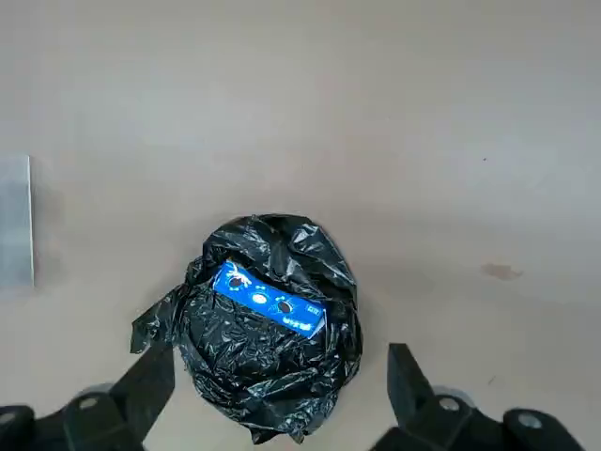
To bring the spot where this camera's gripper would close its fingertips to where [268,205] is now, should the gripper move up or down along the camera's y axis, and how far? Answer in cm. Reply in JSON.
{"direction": "up", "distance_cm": 9.3}

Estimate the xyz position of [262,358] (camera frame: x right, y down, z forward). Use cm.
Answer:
(-7.1, 22.7, 64.8)

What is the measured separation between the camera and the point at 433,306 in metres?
0.636

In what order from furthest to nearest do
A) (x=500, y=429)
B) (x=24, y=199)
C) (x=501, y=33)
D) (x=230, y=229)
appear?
(x=24, y=199)
(x=501, y=33)
(x=230, y=229)
(x=500, y=429)

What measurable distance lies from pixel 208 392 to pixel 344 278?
12.38 inches

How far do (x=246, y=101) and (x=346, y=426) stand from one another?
605mm

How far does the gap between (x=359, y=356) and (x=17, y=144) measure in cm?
66.4

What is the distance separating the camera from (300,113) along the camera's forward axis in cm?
58.4

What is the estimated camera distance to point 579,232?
24.03 inches

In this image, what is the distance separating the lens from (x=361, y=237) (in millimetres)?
617

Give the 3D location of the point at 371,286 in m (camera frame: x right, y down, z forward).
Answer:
(0.120, 0.096, 0.631)

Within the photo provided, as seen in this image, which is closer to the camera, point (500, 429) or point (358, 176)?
point (500, 429)

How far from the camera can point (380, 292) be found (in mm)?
633

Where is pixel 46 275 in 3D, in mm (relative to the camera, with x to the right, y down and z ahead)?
(-450, 79, 636)

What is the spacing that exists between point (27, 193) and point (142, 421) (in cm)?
64.9

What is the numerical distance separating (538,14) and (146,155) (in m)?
0.656

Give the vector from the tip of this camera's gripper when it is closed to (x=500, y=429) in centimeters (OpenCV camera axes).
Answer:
(6.0, 0.1, -6.2)

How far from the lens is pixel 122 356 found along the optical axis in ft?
2.170

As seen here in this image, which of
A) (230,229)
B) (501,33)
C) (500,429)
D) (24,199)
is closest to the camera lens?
(500,429)

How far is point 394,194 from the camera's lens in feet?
1.984

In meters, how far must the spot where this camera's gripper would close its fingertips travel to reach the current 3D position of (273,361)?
0.525

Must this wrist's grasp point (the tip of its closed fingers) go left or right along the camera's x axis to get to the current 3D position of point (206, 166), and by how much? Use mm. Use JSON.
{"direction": "left", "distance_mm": 150}

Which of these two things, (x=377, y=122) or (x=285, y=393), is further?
(x=285, y=393)

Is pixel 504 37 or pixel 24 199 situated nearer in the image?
pixel 504 37

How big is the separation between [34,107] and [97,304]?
345mm

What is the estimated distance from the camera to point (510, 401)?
664mm

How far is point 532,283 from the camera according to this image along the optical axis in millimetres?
626
